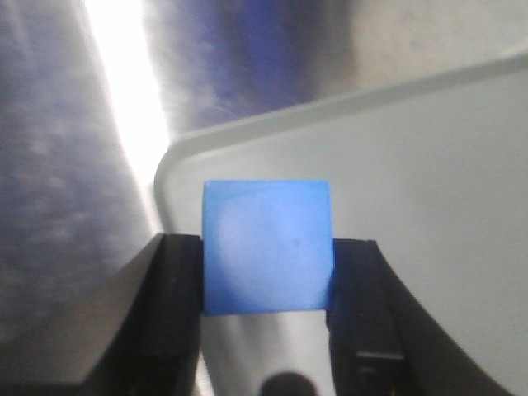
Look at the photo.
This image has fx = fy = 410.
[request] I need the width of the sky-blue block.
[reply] roughly 3.2 centimetres
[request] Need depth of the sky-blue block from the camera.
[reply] roughly 10.2 centimetres
